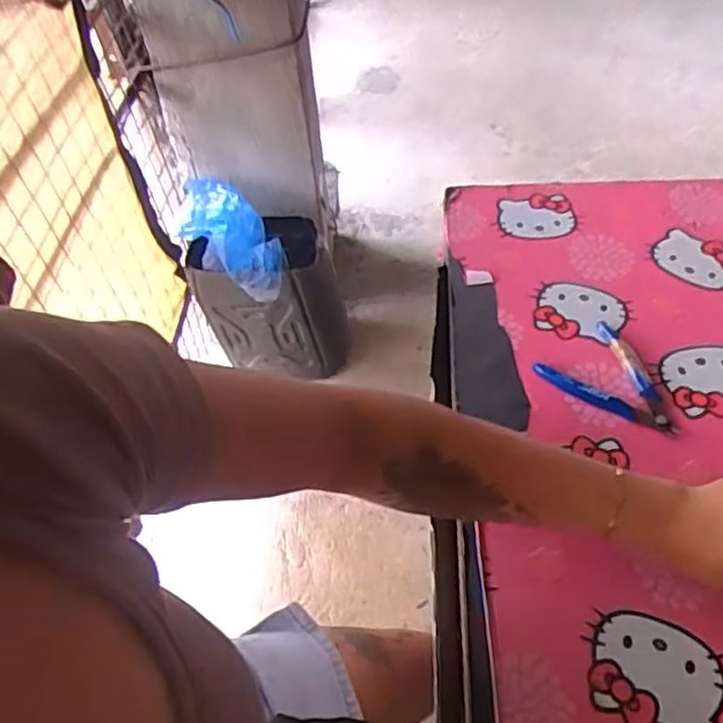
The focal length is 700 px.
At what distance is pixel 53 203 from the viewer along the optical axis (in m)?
1.11

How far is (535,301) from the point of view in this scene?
25.85 inches

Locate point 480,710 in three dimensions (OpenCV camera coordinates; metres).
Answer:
(0.076, 0.222, 0.439)

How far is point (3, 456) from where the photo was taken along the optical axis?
237 mm

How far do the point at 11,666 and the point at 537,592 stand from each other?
0.35 meters

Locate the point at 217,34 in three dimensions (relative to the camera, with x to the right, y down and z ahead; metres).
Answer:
(-0.277, -0.630, 1.360)

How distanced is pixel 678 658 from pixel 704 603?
0.151 feet

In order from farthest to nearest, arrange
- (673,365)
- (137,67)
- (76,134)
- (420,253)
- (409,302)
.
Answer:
(420,253) → (409,302) → (137,67) → (76,134) → (673,365)

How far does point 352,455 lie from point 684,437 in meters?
0.28

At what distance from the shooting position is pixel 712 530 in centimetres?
41.9

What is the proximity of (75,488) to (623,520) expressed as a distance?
33.3 cm

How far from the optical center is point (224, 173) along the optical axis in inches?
64.11

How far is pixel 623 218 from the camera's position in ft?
2.37

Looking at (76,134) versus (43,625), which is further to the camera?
(76,134)

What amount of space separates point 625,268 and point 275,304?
959mm

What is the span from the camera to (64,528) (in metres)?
0.25

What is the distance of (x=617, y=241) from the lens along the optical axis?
0.70m

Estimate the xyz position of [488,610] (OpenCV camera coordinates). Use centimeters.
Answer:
(8.6, 16.9, 46.9)

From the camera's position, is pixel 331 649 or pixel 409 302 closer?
pixel 331 649

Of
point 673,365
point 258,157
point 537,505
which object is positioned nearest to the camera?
point 537,505

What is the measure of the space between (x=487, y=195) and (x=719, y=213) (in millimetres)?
241

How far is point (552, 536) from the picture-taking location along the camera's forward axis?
0.50 m
